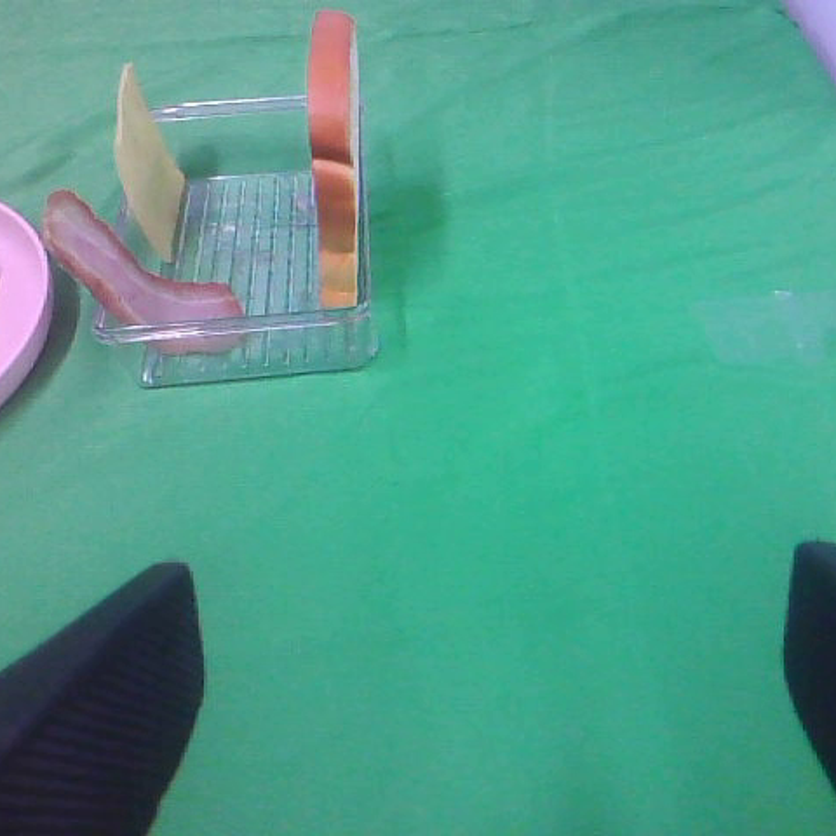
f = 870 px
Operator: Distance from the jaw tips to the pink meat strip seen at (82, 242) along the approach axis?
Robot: 31.5 centimetres
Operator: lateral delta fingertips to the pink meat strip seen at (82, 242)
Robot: 18.2 centimetres to the left
